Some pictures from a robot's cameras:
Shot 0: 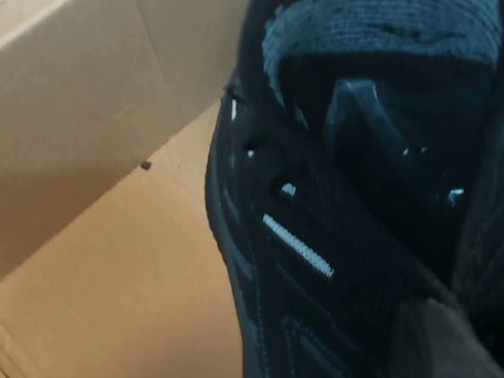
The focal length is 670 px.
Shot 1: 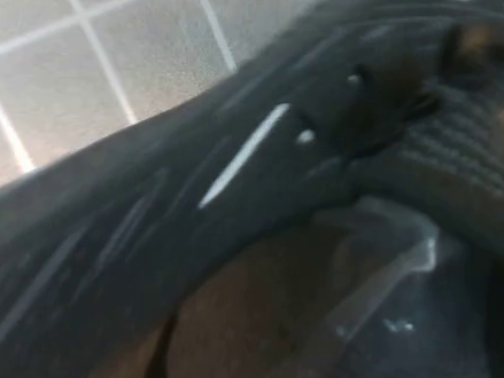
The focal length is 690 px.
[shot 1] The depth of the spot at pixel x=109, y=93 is 236 millimeters.
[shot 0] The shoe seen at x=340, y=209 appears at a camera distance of 120 millimeters.
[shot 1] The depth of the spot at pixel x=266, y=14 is 234 millimeters.
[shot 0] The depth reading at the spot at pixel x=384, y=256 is 117 millimeters.
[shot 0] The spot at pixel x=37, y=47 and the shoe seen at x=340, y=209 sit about 260 millimeters from each other.
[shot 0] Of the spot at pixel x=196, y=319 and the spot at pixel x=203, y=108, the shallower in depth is the spot at pixel x=196, y=319.
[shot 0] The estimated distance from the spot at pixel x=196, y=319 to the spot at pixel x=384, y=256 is 255 millimeters.
